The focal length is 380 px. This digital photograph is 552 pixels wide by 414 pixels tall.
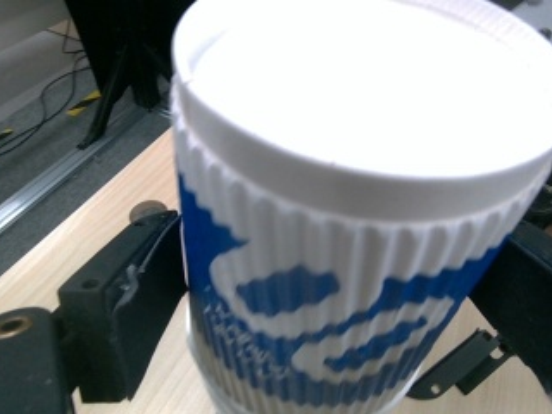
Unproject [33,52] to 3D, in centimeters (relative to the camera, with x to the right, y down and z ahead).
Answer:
(-113.6, -72.5, 178.3)

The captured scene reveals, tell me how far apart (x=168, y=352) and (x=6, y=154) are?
1419 mm

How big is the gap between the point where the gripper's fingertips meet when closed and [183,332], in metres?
0.338

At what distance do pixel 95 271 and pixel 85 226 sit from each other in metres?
0.459

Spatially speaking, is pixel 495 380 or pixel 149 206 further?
pixel 149 206

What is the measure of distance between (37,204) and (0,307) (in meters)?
1.034

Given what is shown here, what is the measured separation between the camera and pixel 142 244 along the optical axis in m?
0.079

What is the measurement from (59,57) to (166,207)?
1.765m

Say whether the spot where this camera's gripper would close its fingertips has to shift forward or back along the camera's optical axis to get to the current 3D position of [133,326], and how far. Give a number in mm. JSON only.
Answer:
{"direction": "back", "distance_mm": 40}

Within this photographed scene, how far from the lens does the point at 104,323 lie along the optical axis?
6.7cm

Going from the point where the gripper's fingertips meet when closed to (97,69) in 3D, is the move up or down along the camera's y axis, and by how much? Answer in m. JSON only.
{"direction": "up", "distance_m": 0.566}

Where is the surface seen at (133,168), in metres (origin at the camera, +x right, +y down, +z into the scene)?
(-0.206, -0.056, 0.551)

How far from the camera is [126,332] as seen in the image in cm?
7.1

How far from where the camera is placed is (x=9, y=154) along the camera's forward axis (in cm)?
143.2

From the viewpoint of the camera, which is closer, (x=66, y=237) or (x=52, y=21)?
(x=66, y=237)

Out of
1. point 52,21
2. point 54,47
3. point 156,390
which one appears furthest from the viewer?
point 54,47

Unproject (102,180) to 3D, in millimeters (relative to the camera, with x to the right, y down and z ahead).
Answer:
(-635, -98, 1392)

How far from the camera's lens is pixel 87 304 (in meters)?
0.066

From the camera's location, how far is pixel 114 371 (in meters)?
0.070

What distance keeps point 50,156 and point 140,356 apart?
1.616 m

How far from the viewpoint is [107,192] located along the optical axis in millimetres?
519

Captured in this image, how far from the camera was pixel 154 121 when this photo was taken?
163.1cm

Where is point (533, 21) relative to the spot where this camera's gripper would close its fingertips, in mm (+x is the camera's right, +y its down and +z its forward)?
(78, -73, 15)

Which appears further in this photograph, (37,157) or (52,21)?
(52,21)

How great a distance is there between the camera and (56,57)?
183.5 cm

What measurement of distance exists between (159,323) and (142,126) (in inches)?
65.12

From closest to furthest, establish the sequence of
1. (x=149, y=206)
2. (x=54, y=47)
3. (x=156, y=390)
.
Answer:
(x=156, y=390), (x=149, y=206), (x=54, y=47)
